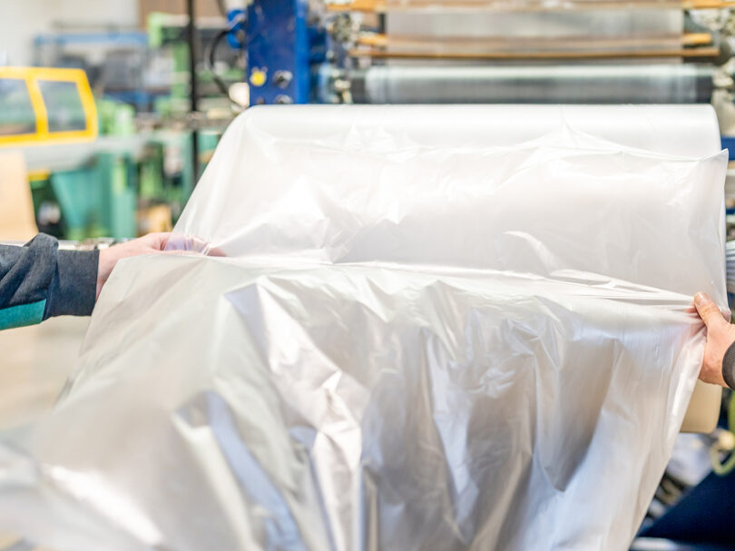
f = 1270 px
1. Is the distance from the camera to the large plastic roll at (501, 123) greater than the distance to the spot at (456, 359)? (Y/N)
Y.
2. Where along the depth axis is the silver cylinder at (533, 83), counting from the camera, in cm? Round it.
Approximately 266 cm.
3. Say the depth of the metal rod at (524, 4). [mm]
Approximately 2647 mm.
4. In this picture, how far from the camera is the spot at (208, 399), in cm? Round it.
Approximately 152 cm.
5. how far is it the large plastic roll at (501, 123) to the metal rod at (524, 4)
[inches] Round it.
Approximately 26 in.
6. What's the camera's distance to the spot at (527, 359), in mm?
Approximately 1711 mm.
